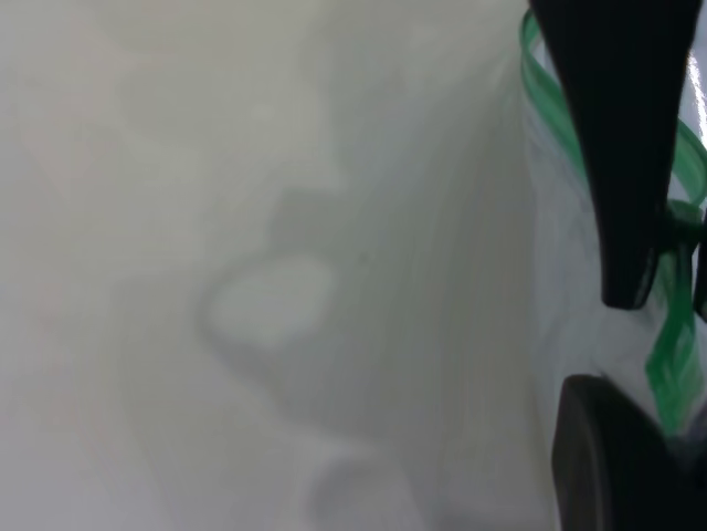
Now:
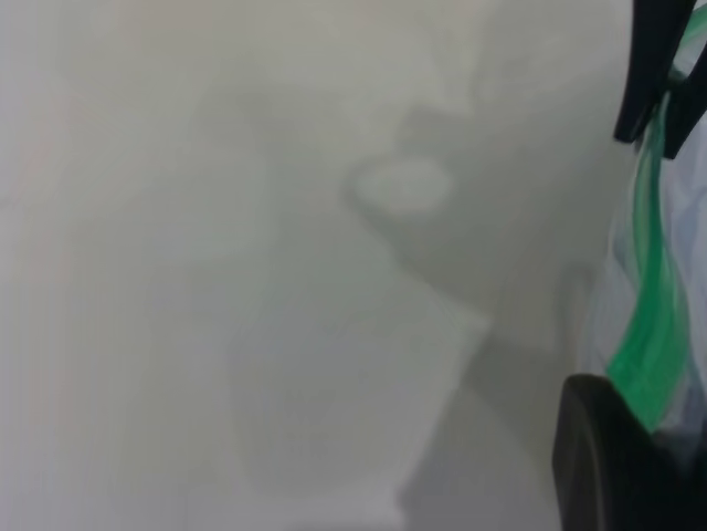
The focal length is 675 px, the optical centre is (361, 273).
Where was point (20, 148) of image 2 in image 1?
out of view
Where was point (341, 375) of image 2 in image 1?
out of view
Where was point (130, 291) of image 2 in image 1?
out of view
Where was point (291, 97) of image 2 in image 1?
[49, 262]
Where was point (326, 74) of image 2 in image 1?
[89, 217]
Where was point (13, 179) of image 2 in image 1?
out of view
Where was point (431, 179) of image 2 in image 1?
[253, 328]
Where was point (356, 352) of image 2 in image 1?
out of view
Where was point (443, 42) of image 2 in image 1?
[230, 134]
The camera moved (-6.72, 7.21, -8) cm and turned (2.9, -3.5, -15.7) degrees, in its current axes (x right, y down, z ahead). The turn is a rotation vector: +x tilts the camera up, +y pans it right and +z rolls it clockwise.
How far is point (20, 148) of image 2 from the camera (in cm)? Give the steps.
Same point in image 1: out of view, so can't triangulate
Estimated depth ≈ 35.4 cm
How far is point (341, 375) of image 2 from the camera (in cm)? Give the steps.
Same point in image 1: out of view, so can't triangulate
Estimated depth ≈ 30.5 cm
